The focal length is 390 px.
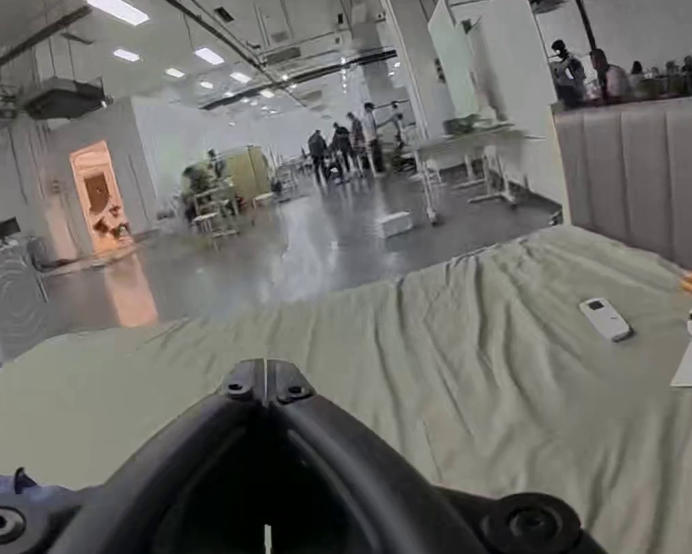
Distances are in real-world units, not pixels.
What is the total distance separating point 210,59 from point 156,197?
10.441 feet

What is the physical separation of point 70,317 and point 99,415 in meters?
3.351

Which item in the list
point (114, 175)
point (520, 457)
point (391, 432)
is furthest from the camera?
point (114, 175)

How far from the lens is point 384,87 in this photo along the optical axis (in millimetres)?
7325

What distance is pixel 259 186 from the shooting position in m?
7.185

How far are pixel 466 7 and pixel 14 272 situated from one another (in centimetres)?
753.1

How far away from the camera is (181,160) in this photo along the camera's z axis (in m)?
7.165

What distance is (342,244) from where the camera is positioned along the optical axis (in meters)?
3.710

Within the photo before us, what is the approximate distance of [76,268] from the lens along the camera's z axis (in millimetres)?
5700

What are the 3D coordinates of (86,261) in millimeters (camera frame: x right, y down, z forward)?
(-4752, -117, 6088)

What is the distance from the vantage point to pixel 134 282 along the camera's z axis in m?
4.146

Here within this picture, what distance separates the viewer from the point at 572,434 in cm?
46.0

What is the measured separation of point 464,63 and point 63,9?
7002mm

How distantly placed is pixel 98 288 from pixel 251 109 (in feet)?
16.781

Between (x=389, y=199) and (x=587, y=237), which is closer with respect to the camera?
(x=587, y=237)

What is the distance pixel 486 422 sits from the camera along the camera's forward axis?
21.32 inches

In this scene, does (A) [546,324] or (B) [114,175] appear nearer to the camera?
(A) [546,324]

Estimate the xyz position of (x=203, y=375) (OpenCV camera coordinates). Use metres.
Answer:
(-0.317, 0.237, 0.843)

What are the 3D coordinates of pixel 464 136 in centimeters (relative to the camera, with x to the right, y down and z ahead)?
(110.3, -119.9, 324.4)

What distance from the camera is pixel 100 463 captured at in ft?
1.833

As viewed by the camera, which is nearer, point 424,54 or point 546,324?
point 546,324

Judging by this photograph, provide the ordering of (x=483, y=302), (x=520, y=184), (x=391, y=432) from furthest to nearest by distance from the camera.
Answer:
(x=520, y=184), (x=483, y=302), (x=391, y=432)

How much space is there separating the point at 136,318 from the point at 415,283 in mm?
2640
